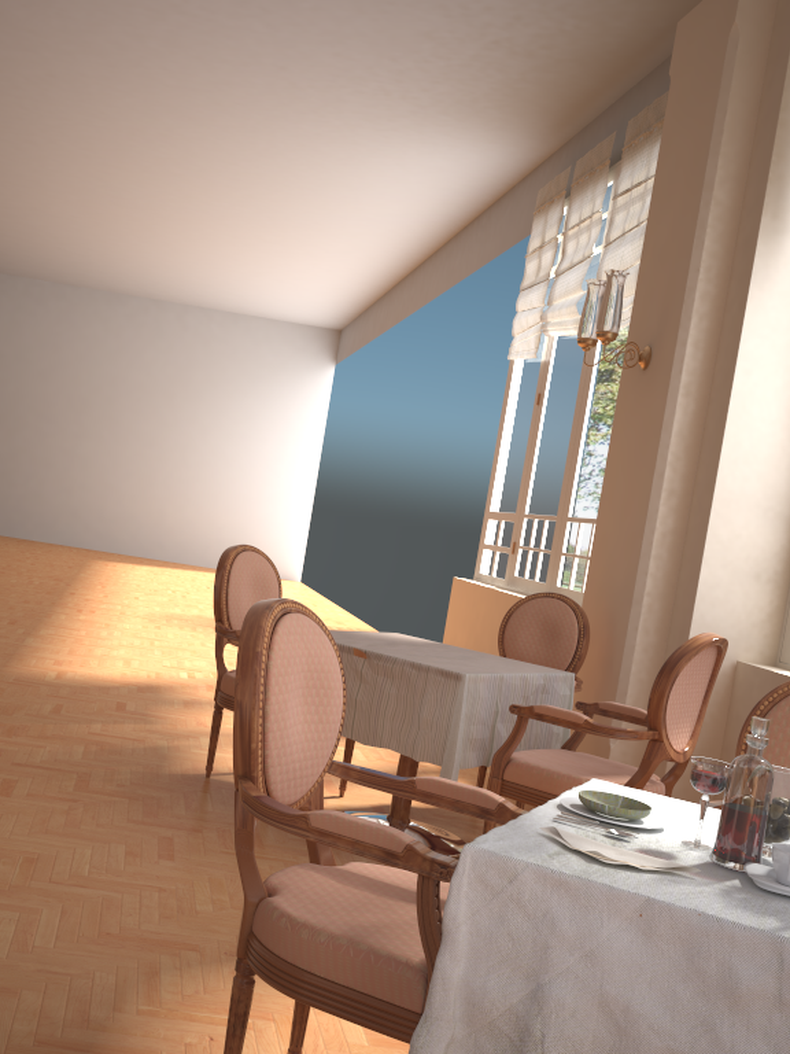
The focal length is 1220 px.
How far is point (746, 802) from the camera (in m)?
1.764
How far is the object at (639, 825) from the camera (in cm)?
202.2
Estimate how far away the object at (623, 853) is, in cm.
173.5
